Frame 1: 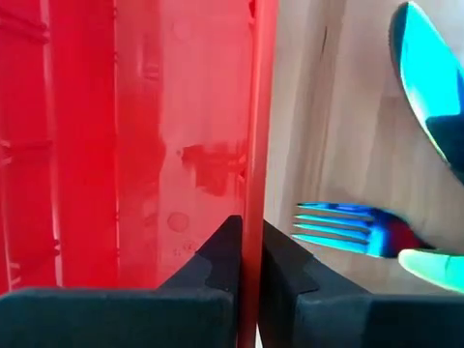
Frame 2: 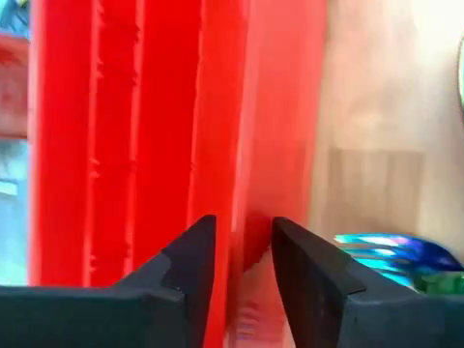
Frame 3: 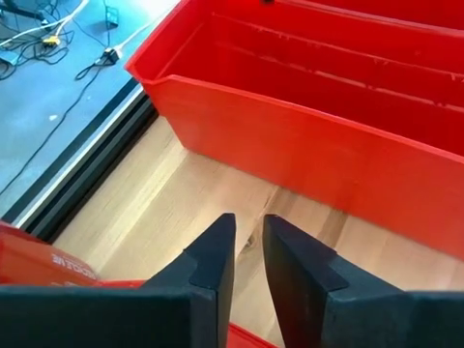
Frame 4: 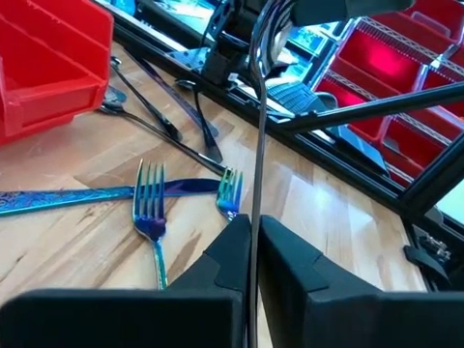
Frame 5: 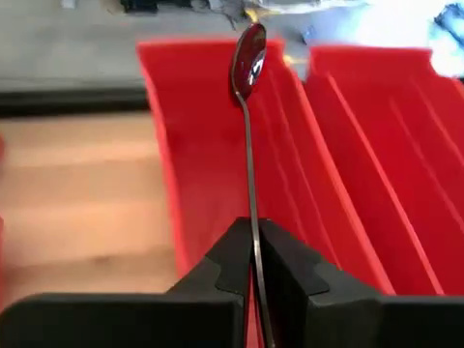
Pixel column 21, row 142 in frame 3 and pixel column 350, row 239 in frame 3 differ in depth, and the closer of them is pixel column 350, row 239 in frame 3.
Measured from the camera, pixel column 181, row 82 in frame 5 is 230 millimeters away.
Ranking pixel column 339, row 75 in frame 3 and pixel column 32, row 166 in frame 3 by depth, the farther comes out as pixel column 32, row 166 in frame 3.
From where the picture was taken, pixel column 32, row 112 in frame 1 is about 127 millimeters away.
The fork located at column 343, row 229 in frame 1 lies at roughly 165 millimeters from the camera.
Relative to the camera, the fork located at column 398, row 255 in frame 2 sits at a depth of 153 millimeters.
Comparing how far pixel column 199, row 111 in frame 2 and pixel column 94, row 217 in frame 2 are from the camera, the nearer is pixel column 94, row 217 in frame 2.
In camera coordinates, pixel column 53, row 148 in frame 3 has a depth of 1638 millimeters.
